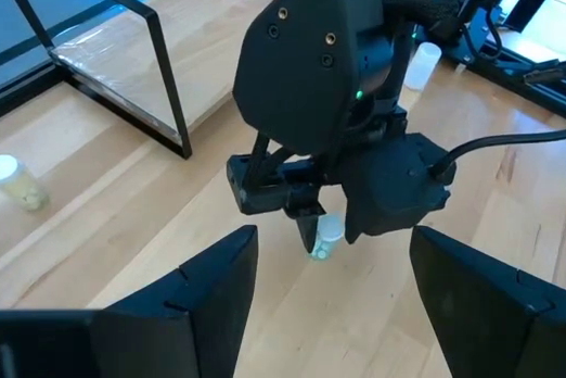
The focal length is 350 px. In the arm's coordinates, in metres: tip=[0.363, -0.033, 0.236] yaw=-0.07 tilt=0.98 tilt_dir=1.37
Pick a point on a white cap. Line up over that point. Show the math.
White cap: at (0, 169)
Where the gripper would land: (259, 366)
Offset right in the image ≈ -0.239 m
Offset up in the image ≈ 0.136 m
Image right, in the arm's axes = (cos(yaw), sin(yaw)) = (cos(-0.07), sin(-0.07)) = (0.998, -0.070)
Image up, in the arm's axes = (-sin(yaw), cos(yaw)) = (0.070, 0.998)
Move = offset right × image right + offset up × image up = -0.239 × (0.998, -0.070) + 0.136 × (0.070, 0.998) = (-0.229, 0.152) m
Target = tip + move = (0.363, -0.033) + (-0.229, 0.152) = (0.134, 0.119) m
Distance to move = √((-0.229)² + 0.152²) = 0.275 m
Lined up to begin with (within 0.02 m)? 0.275 ≥ 0.02, so no
